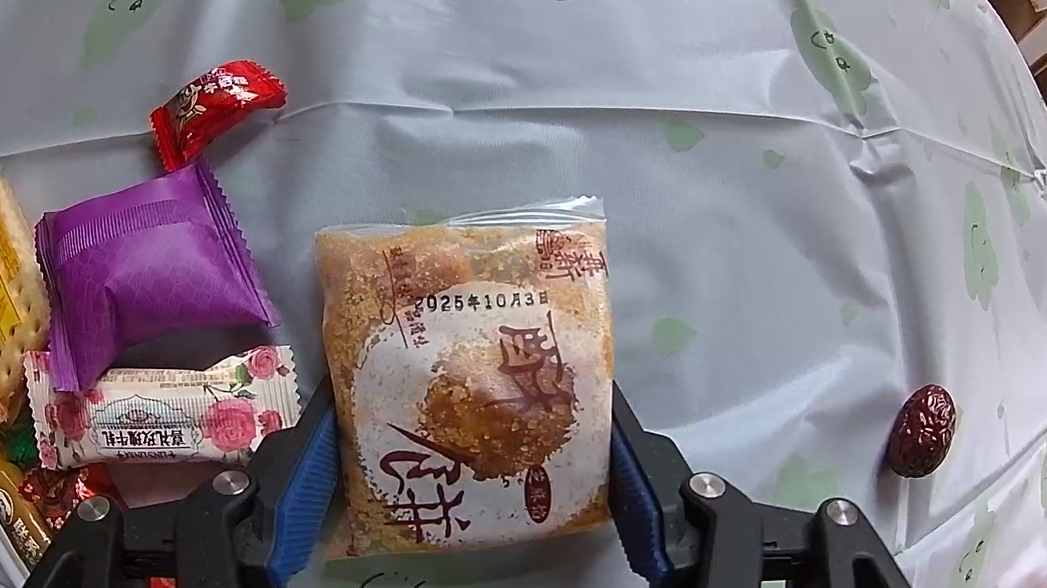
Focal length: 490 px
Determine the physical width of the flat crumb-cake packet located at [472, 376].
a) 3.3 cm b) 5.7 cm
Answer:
b)
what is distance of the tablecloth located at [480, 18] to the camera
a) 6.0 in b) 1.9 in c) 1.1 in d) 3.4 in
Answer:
a)
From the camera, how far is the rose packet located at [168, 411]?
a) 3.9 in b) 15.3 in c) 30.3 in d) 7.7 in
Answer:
a)
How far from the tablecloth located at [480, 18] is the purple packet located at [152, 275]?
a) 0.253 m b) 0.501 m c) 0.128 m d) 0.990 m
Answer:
c)
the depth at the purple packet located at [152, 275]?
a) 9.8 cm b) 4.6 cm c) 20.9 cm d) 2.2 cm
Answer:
a)
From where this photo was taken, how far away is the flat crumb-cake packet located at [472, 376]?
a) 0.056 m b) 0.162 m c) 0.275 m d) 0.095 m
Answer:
d)
